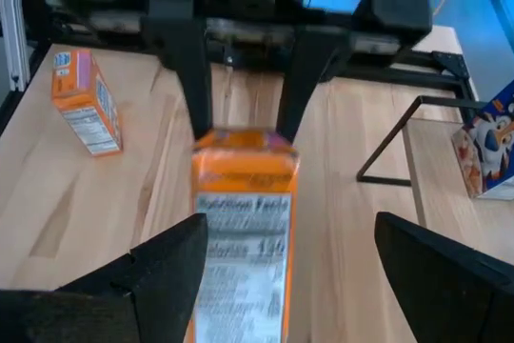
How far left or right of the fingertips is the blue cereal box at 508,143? 0.191 metres to the right
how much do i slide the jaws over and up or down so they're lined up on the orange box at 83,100 0.213 metres to the left, 0.011 metres up
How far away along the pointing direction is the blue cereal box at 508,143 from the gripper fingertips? About 0.150 metres
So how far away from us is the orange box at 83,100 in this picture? About 0.339 metres
